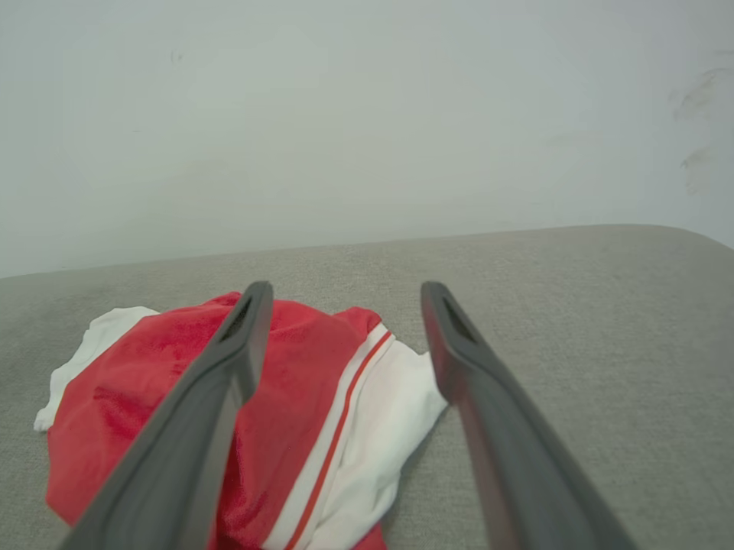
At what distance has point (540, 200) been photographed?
605mm

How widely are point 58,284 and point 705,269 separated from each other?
2.373 feet

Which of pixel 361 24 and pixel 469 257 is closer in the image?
pixel 469 257

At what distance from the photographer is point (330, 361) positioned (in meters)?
0.22

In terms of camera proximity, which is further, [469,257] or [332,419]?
[469,257]

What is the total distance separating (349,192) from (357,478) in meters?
0.49

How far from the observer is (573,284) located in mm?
340

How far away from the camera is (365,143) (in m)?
0.57

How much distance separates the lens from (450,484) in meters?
0.20

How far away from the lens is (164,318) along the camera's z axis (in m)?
0.20

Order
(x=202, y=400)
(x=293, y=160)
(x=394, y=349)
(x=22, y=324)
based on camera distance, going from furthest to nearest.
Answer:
(x=293, y=160)
(x=22, y=324)
(x=394, y=349)
(x=202, y=400)

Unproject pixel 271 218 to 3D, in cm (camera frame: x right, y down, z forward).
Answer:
(-16.5, -9.8, 63.5)

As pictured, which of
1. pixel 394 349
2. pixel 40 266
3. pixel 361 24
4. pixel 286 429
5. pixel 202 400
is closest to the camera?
pixel 202 400

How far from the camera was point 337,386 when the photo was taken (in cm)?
21.3

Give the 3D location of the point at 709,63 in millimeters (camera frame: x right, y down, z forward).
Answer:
(463, -286, 503)

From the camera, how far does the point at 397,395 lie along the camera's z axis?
21.5cm

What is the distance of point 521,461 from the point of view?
6.3cm

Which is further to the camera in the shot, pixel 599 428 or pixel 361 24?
pixel 361 24

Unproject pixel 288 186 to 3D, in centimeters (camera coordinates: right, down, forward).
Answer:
(-13.0, -14.6, 60.7)

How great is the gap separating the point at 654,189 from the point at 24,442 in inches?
31.67

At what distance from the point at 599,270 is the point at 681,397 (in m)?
0.15

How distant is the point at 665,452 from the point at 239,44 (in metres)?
0.62

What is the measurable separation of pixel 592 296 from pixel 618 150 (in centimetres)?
36.5
